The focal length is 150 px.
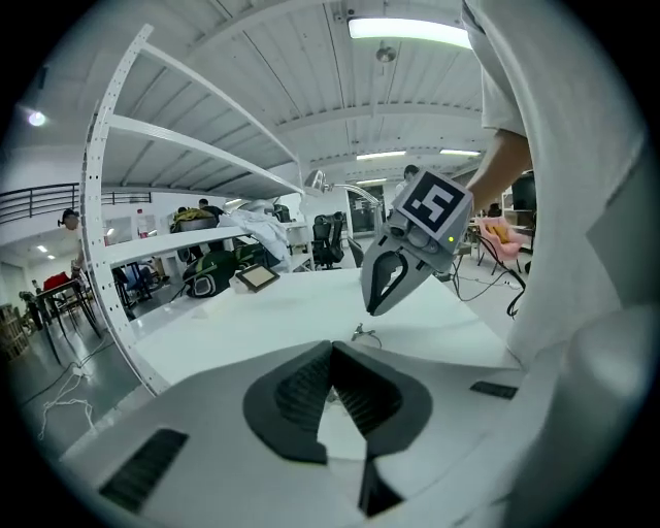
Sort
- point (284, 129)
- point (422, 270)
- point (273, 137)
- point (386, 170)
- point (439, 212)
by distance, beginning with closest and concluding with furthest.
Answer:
point (439, 212) → point (422, 270) → point (273, 137) → point (284, 129) → point (386, 170)

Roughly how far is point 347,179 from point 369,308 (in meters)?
5.478

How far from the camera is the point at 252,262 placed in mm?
1075

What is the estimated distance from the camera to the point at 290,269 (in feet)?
4.162

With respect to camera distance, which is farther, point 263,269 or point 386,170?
point 386,170

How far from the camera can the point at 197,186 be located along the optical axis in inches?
35.12

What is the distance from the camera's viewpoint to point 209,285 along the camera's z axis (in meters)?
0.758

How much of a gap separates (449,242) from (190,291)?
4.075 feet

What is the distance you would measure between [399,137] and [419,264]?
173.56 inches

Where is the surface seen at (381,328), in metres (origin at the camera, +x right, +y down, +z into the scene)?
(0.099, 0.125, 0.270)

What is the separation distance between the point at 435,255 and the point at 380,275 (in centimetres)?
8.4

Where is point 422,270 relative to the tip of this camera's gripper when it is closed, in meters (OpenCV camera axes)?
(0.110, -0.042, 0.068)

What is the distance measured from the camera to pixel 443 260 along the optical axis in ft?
0.527

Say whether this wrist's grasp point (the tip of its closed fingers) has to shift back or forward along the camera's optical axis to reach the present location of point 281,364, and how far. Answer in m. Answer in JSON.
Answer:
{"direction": "back", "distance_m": 0.038}

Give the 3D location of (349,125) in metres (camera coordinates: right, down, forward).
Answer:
(0.406, -2.686, 2.453)

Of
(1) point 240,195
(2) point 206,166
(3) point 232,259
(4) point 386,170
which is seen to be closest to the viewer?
(2) point 206,166

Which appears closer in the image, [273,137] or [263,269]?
[263,269]

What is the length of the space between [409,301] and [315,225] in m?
2.820

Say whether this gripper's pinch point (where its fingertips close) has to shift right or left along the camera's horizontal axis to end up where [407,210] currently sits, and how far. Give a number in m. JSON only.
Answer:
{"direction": "right", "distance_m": 0.085}

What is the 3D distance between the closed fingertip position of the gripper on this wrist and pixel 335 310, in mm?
253

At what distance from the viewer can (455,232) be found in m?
0.131

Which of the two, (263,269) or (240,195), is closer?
(263,269)

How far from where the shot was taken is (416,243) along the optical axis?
175 millimetres

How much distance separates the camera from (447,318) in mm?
252

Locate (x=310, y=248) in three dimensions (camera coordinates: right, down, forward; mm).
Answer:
(-238, -191, 2098)

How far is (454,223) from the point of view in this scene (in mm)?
131

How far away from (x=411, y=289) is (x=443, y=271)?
4.5cm
